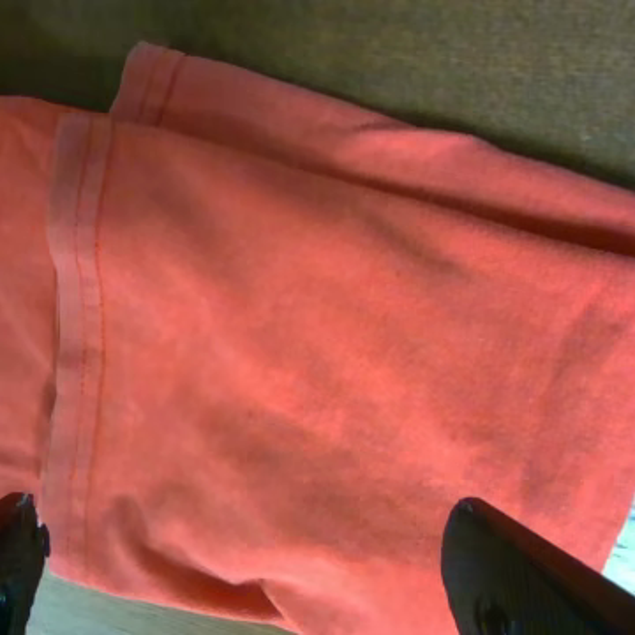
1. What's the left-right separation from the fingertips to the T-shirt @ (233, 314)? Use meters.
Left 0.003 metres
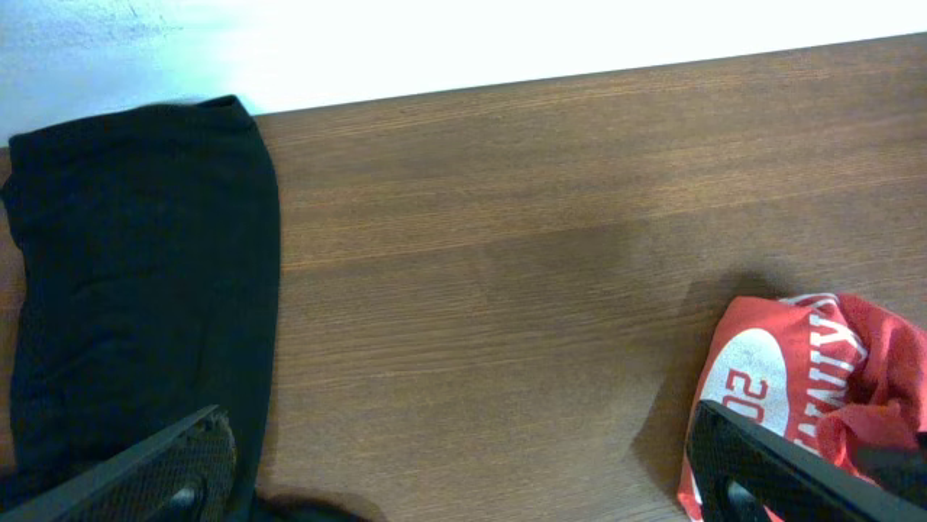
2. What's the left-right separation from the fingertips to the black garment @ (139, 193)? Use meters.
Left 0.282 metres
